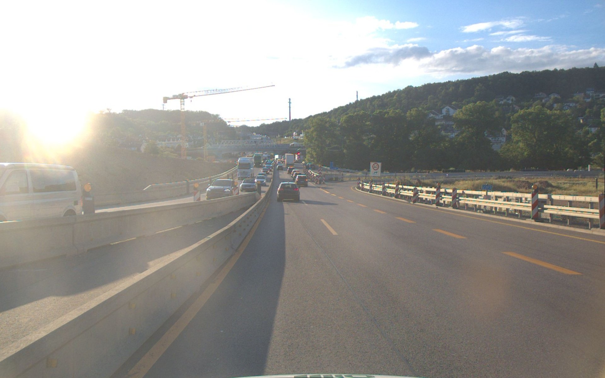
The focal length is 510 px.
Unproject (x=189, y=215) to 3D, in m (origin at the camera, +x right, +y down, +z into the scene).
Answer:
(-4.39, 1.06, 18.87)

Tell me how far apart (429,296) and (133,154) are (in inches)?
2802

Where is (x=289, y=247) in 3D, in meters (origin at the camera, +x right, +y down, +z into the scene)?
(-0.45, 1.45, 12.67)

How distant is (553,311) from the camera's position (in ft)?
20.8

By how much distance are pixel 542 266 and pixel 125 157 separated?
61.8 metres

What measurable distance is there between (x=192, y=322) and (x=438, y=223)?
15751 millimetres

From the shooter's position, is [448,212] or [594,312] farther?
[448,212]

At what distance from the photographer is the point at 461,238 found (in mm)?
14632

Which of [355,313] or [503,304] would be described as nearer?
[355,313]

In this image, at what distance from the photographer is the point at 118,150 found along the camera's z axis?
66.9 metres

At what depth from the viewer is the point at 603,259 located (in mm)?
10822

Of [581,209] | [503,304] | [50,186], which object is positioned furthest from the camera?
[581,209]

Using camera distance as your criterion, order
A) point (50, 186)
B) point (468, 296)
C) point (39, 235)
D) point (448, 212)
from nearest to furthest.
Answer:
point (468, 296) → point (39, 235) → point (50, 186) → point (448, 212)

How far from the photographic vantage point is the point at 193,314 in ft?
19.9

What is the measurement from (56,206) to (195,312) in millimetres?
9802

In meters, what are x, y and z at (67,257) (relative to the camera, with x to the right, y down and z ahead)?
(-4.99, 1.42, 10.59)

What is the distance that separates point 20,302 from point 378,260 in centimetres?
655

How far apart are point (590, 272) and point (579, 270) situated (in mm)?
316

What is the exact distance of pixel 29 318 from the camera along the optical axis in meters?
5.87

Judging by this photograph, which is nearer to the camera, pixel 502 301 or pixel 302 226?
pixel 502 301

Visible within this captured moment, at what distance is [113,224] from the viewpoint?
42.1ft

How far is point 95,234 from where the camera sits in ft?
38.9

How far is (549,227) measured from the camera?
18.6m
